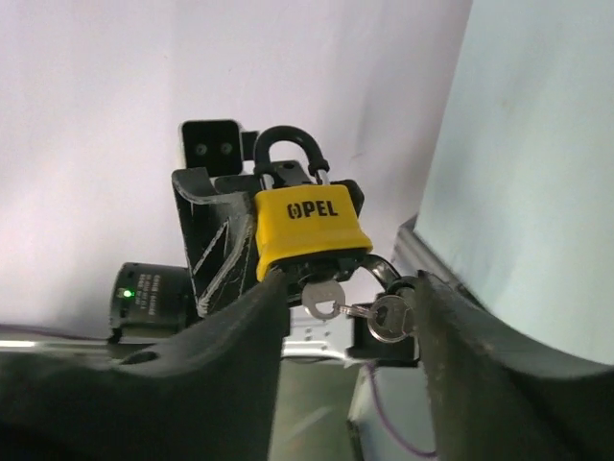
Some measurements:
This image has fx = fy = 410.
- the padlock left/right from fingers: 18 millimetres to the left
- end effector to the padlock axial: 29 millimetres
